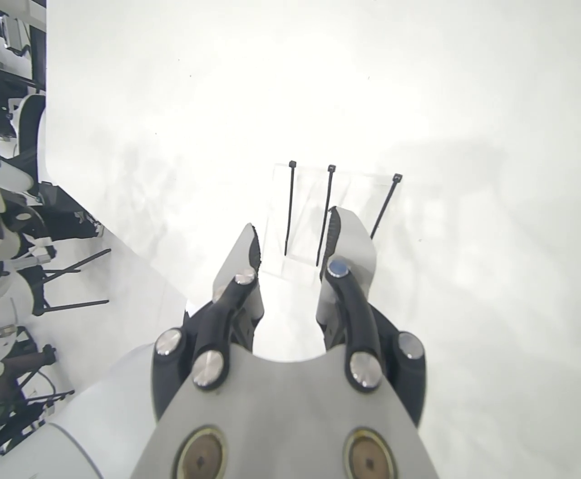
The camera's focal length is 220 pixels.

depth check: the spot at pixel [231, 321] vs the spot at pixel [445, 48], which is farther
spot at pixel [445, 48]

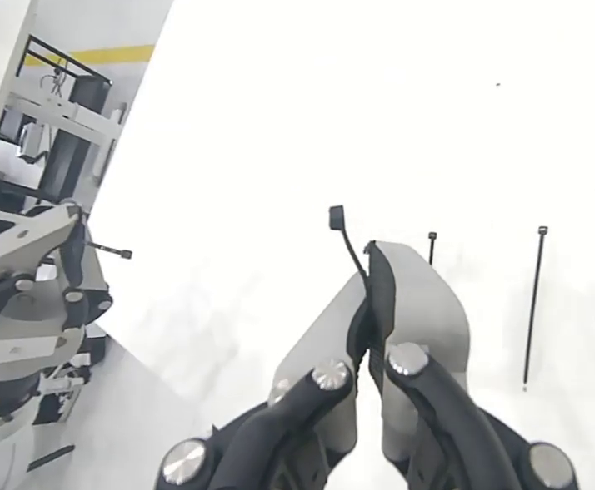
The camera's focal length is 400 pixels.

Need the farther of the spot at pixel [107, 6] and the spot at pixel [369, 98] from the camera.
spot at pixel [107, 6]

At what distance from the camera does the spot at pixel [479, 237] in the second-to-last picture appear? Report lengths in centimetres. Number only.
14.5

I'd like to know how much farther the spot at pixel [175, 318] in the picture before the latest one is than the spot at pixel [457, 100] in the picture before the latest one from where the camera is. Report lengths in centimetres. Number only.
133.0

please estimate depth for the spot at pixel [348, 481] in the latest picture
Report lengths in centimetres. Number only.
26.9

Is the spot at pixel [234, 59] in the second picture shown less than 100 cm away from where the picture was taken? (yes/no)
yes

